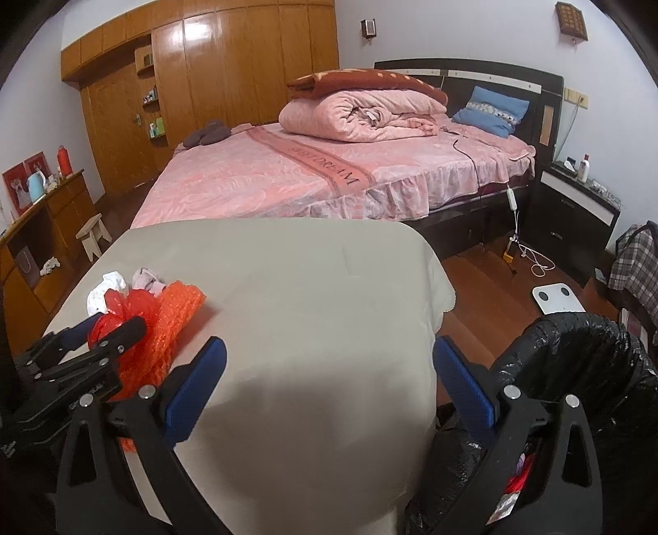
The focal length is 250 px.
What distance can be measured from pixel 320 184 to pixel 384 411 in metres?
0.59

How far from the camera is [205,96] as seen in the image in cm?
212.3

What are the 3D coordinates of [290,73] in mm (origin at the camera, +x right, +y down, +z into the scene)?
(-481, -2401, 2384)

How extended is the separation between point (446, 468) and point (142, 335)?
22.1 centimetres

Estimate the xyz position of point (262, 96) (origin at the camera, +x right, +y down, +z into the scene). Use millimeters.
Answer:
(-808, -2085, 2434)

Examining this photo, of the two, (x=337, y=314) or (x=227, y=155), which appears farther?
(x=227, y=155)

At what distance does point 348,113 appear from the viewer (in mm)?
849

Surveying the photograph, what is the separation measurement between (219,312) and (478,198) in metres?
1.07

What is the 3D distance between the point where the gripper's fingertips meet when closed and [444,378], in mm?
61

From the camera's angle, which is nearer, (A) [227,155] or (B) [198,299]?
(B) [198,299]

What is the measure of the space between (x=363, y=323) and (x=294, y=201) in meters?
0.47

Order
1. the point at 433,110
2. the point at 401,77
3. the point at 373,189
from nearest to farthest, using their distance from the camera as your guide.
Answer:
the point at 373,189, the point at 401,77, the point at 433,110

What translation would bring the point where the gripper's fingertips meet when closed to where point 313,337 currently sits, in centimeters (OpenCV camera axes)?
(-1.5, 2.0, 7.6)

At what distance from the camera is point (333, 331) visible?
0.688 ft

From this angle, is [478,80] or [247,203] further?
[478,80]

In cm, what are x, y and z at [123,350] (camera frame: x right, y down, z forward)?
(-13.8, 5.4, 12.0)

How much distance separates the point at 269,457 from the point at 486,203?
1167 mm

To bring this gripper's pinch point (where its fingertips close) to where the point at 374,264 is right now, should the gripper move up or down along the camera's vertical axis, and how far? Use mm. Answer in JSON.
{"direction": "up", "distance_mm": 43}

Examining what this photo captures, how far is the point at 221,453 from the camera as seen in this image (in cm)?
12.9

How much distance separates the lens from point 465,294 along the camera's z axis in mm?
875

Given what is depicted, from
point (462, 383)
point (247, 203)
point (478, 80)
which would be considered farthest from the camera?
point (478, 80)

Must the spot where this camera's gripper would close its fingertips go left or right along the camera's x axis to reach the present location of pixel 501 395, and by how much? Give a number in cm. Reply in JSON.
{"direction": "right", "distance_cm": 5.5}

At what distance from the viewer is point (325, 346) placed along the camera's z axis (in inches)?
7.83

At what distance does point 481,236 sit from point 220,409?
1244mm

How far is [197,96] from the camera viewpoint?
6.834 feet

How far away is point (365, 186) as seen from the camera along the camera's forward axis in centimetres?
67.6

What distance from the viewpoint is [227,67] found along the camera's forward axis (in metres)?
2.02
